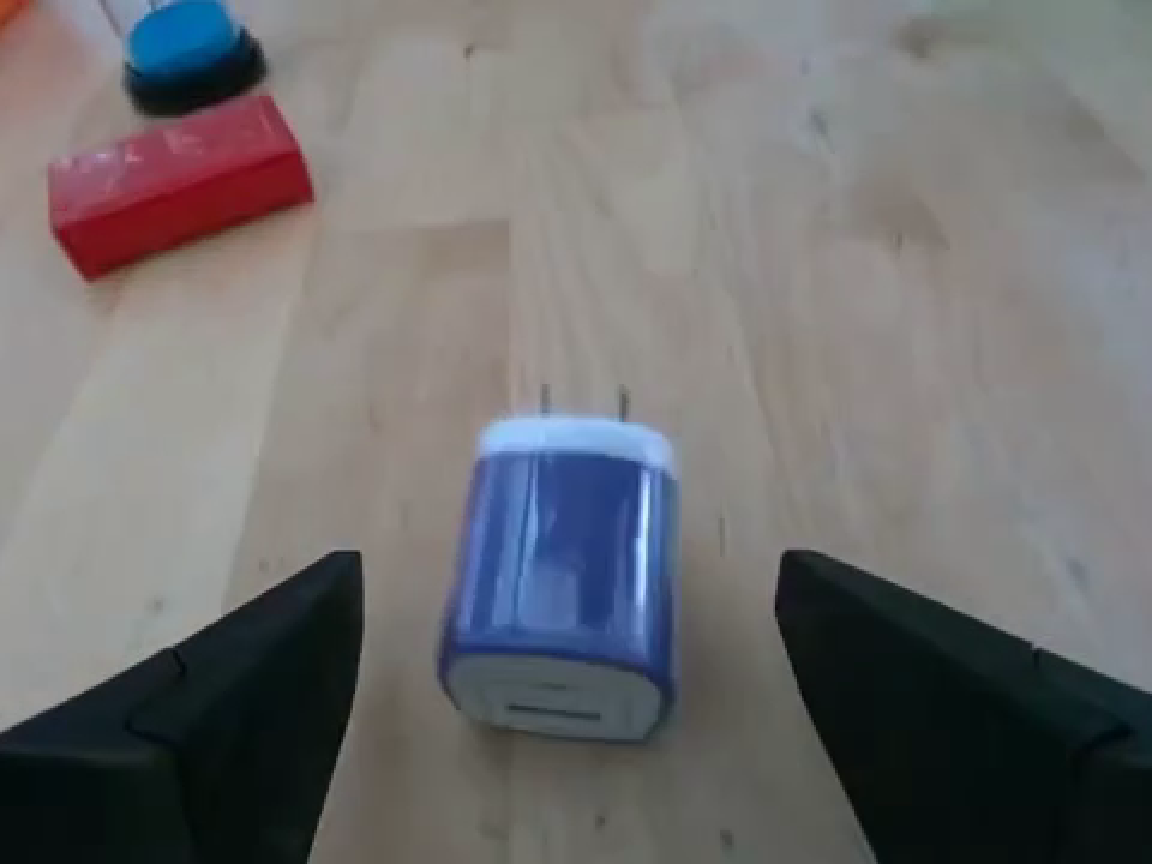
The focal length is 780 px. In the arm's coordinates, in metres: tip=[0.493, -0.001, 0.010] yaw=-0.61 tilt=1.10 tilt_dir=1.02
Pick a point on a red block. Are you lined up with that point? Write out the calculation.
Red block: pixel (178, 183)
Going straight down, the gripper lands at: (567, 574)
Gap right in the image: about -0.086 m
Gap up in the image: about 0.112 m
Image right, in the arm's axes = (cos(yaw), sin(yaw)) = (cos(-0.61), sin(-0.61)) = (0.820, -0.573)
Image up, in the arm's axes = (-sin(yaw), cos(yaw)) = (0.573, 0.820)
Move = gap right * image right + gap up * image up = -0.086 * (0.820, -0.573) + 0.112 * (0.573, 0.820) = (-0.006, 0.141) m
Goal = tip + move = (0.493, -0.001) + (-0.006, 0.141) = (0.487, 0.140) m
Distance to move = sqrt((-0.006)^2 + 0.141^2) = 0.141 m
Lined up (within 0.02 m)? 0.141 >= 0.02, so no
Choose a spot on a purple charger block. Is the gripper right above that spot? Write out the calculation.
Purple charger block: pixel (560, 577)
Going straight down, the gripper lands at: (567, 574)
Gap right in the image: about 0.000 m
Gap up in the image: about -0.010 m
Image right, in the arm's axes = (cos(yaw), sin(yaw)) = (cos(-0.61), sin(-0.61)) = (0.820, -0.573)
Image up, in the arm's axes = (-sin(yaw), cos(yaw)) = (0.573, 0.820)
Move = gap right * image right + gap up * image up = 0.000 * (0.820, -0.573) + (-0.010) * (0.573, 0.820) = (-0.006, -0.008) m
Goal = tip + move = (0.493, -0.001) + (-0.006, -0.008) = (0.487, -0.009) m
Distance to move = sqrt((-0.006)^2 + (-0.008)^2) = 0.010 m
Lined up (within 0.02 m)? 0.010 < 0.02, so yes
